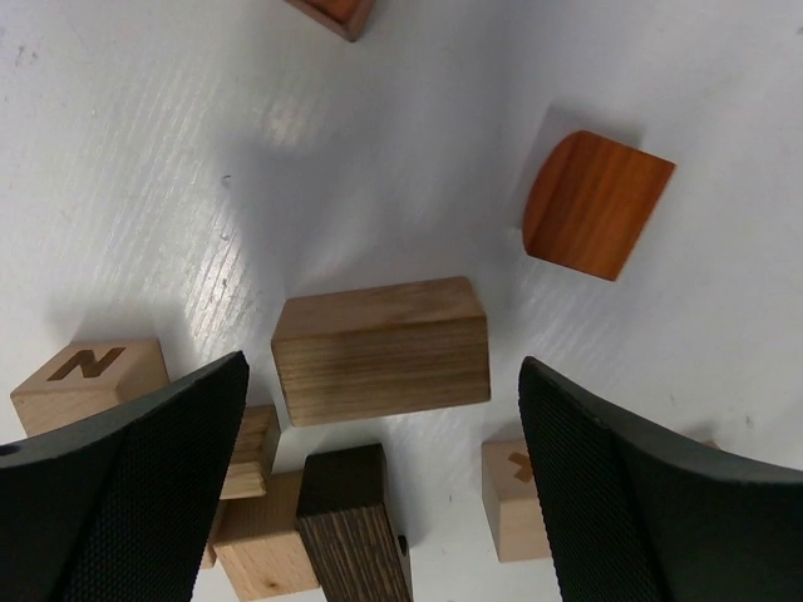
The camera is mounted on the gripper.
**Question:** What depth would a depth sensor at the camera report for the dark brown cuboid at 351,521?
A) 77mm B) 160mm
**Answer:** B) 160mm

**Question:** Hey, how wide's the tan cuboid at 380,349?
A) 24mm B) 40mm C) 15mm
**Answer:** B) 40mm

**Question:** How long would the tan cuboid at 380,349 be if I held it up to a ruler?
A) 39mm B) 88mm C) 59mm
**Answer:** C) 59mm

